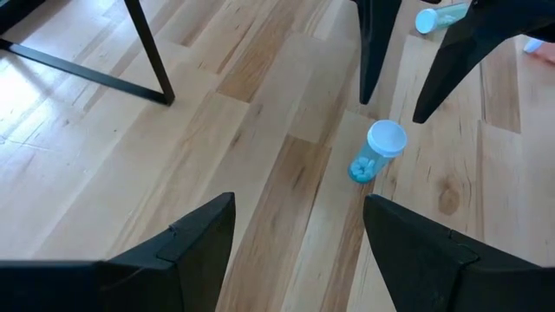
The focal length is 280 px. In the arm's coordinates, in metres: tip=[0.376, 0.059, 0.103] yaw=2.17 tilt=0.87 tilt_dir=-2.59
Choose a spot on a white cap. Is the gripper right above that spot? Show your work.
White cap: at (387, 138)
Going straight down, the gripper lands at: (284, 258)
Offset right in the picture ≈ 0.066 m
Offset up in the picture ≈ 0.069 m
Picture right, in the arm's axes = (cos(yaw), sin(yaw)) = (cos(2.17), sin(2.17)) = (-0.564, 0.826)
Picture up, in the arm's axes = (-sin(yaw), cos(yaw)) = (-0.826, -0.564)
Move = offset right × picture right + offset up × picture up = 0.066 × (-0.564, 0.826) + 0.069 × (-0.826, -0.564) = (-0.094, 0.016) m
New position = tip + move = (0.376, 0.059) + (-0.094, 0.016) = (0.282, 0.075) m
Distance to move = √((-0.094)² + 0.016²) = 0.095 m
Lined up (within 0.02 m)? 0.095 ≥ 0.02, so no
